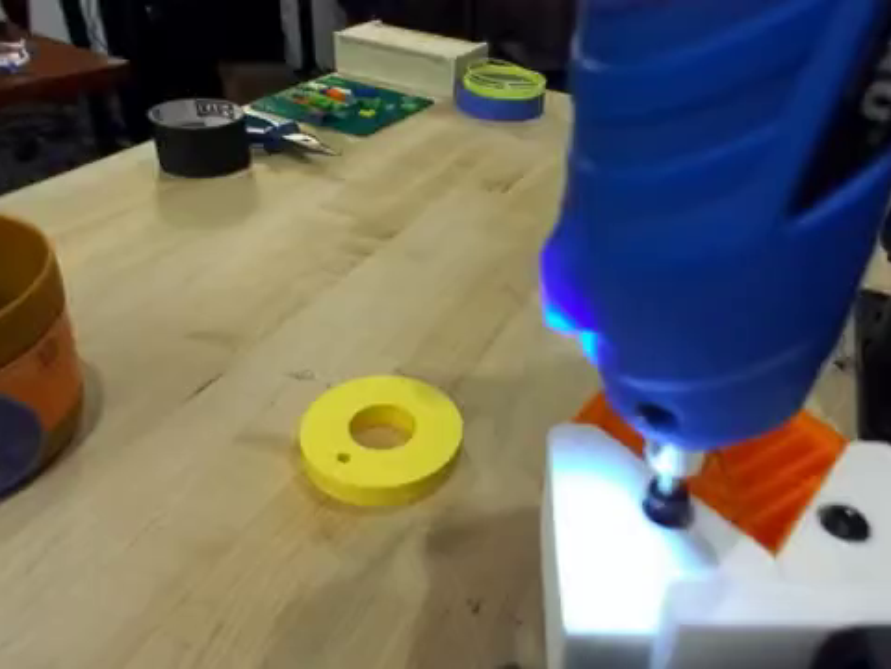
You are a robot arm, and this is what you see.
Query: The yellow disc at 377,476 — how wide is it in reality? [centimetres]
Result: About 8.5 centimetres.
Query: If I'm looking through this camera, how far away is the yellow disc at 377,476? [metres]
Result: About 0.345 metres.
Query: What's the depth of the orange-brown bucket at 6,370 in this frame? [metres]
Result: About 0.299 metres.
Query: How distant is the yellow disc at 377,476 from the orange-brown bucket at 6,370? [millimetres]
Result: About 171 millimetres.
